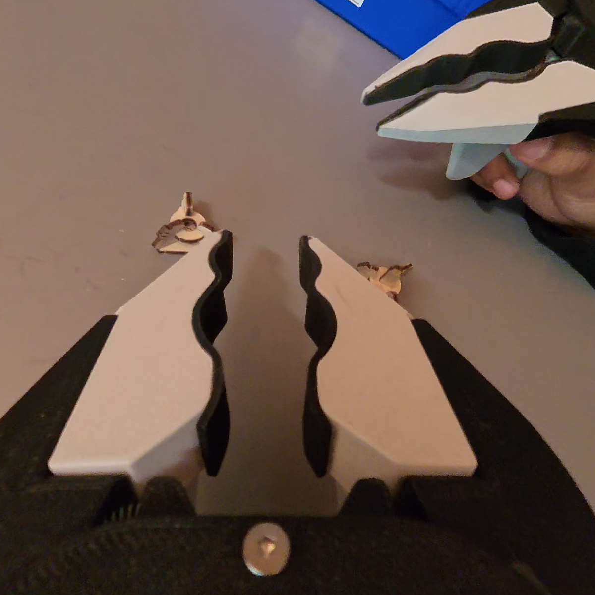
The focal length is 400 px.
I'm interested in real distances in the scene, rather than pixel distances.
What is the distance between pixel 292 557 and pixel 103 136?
21.1 centimetres

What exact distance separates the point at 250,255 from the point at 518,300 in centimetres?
17.5

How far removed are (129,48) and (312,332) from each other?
22.7 cm

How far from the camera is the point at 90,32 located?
225mm

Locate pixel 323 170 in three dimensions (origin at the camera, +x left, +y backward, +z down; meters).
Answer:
(-0.015, -0.248, -0.081)

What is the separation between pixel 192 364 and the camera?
81 mm

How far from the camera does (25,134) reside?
0.591ft

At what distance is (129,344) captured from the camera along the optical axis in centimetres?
8.4

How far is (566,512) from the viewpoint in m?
0.062

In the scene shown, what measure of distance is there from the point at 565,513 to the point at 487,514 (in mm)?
11

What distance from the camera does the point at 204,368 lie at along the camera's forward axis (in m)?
0.081

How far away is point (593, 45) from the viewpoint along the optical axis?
0.622ft

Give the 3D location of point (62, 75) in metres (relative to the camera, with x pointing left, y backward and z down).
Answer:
(0.129, -0.203, -0.122)

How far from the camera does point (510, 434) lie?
0.238ft

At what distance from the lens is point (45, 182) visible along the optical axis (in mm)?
174

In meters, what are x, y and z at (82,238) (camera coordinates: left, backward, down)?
(0.096, -0.170, -0.027)
